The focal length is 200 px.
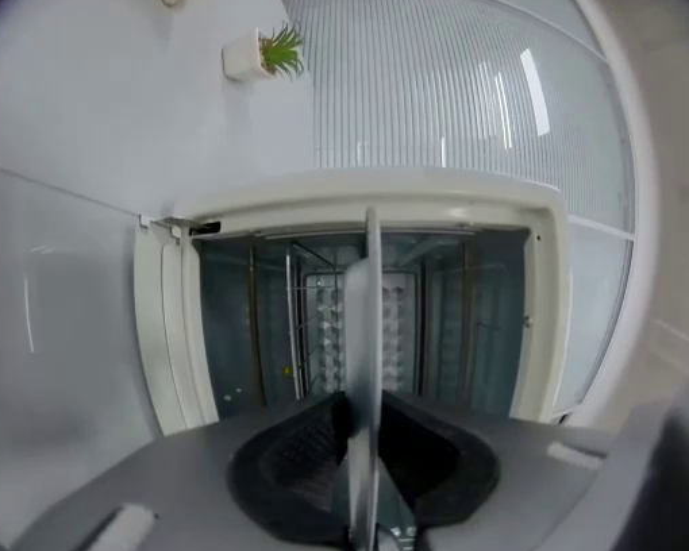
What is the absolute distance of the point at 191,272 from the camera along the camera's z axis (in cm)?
11.2

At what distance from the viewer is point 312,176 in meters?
0.10

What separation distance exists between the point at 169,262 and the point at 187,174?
90mm

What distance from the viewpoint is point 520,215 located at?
91 millimetres

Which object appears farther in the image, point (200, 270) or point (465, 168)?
point (465, 168)

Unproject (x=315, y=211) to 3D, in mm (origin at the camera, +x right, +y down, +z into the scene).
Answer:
(-15, -33, 102)

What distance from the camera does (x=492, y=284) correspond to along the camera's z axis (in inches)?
5.08

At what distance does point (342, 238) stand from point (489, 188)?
3.66 inches

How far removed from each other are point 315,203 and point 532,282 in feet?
0.43

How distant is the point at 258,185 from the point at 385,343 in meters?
0.30

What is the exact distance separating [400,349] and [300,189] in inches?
12.03

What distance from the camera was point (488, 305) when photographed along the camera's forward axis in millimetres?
132

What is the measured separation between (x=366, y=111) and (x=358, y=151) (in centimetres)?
14.0

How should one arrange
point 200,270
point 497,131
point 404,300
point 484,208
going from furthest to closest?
point 497,131, point 404,300, point 200,270, point 484,208

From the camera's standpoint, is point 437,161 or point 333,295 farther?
point 437,161

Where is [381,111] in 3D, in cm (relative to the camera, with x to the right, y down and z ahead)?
(11.0, -51.2, 54.0)

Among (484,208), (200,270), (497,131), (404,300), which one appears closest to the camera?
(484,208)

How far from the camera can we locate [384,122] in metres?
0.55

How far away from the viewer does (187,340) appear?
10.6cm

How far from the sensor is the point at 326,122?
0.56 meters

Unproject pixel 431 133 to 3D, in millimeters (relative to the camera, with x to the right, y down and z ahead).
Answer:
(265, -449, 540)

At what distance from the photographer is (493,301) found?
12.7cm

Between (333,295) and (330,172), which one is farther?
(333,295)
